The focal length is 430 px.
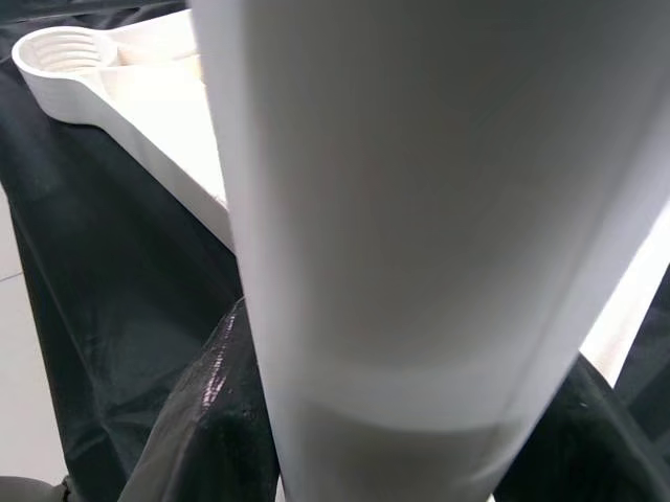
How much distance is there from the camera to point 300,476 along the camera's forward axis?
0.064 m

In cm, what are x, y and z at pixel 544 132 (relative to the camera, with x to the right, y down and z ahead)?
(2.1, -1.1, 4.1)

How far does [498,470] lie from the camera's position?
0.061 meters

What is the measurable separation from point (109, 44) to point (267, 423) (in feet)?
1.201

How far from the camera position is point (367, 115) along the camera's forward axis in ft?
0.138

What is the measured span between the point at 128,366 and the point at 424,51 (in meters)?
0.227

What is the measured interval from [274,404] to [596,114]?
0.173 feet

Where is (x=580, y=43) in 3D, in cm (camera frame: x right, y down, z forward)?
(2.2, -1.8, 3.7)

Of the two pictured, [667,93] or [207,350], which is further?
[207,350]

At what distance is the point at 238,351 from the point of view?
0.064 m

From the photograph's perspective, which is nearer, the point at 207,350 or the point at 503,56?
the point at 503,56

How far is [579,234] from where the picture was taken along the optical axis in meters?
0.048

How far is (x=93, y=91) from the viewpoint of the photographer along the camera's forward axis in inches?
11.69

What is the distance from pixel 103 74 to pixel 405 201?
0.346m

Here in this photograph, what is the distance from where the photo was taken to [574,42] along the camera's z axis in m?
0.037

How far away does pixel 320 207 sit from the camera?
1.89 inches

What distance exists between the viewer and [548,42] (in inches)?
1.46

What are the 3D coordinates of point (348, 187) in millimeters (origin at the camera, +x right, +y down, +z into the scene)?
(1, -6, 46)
